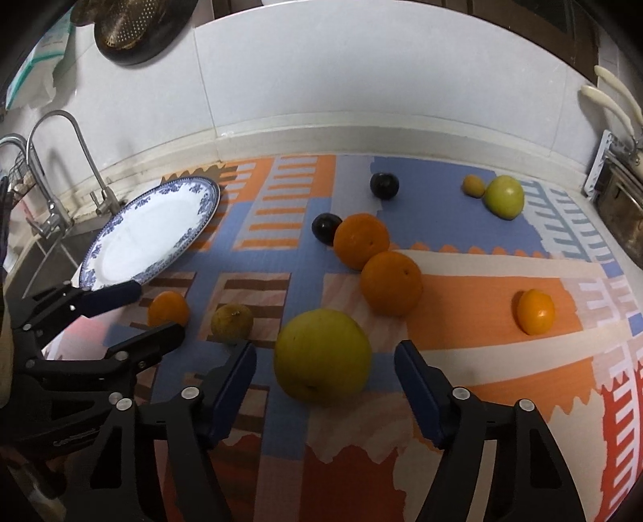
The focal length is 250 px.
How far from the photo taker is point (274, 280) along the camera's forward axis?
186 millimetres

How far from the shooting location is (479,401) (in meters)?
0.064

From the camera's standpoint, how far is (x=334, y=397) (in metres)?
0.105

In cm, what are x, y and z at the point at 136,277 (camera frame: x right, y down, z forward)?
(-18.2, 0.1, 18.7)

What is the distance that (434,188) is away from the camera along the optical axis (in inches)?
10.20

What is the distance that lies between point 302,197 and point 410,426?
0.765ft

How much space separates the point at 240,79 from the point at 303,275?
0.310m

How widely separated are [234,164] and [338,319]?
316mm

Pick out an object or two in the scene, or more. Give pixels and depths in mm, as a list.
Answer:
- small brownish-yellow fruit [232, 323]: 140 mm
- green fruit [504, 197]: 202 mm
- large yellow-green fruit [322, 355]: 104 mm
- tiny yellow fruit [473, 186]: 235 mm

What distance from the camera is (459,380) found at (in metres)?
0.126

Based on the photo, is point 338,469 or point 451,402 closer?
point 451,402

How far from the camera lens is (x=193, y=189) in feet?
0.929

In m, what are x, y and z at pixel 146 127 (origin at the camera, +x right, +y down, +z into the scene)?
(-0.324, -0.270, 0.299)

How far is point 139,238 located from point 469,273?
1.170ft

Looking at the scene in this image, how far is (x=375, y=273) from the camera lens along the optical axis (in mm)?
147

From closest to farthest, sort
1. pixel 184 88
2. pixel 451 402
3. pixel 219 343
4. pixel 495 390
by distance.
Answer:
pixel 451 402, pixel 495 390, pixel 219 343, pixel 184 88

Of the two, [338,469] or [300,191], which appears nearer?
[338,469]

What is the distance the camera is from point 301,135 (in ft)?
1.045
